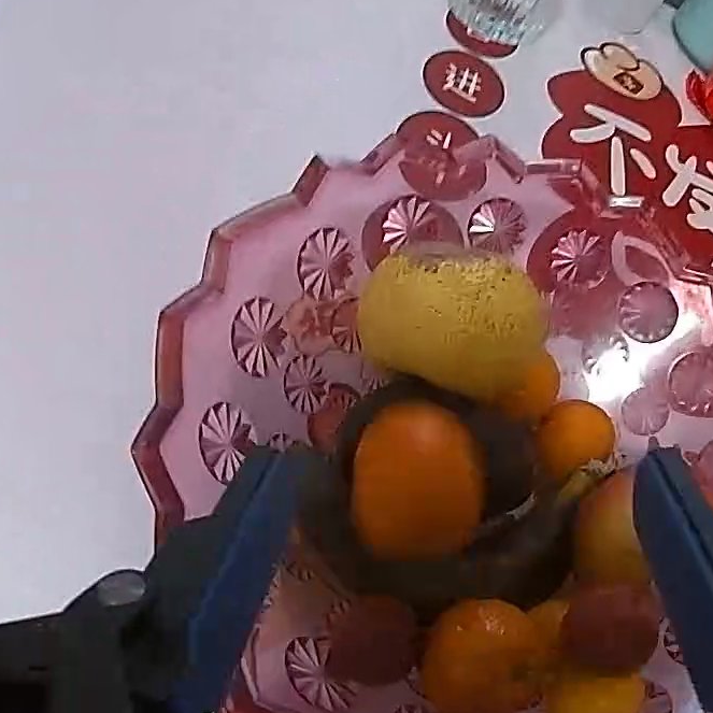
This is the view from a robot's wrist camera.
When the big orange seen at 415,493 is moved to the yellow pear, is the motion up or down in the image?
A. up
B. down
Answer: A. up
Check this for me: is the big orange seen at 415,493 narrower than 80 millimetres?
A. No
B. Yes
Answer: B. Yes
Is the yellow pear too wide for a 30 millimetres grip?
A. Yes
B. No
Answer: A. Yes
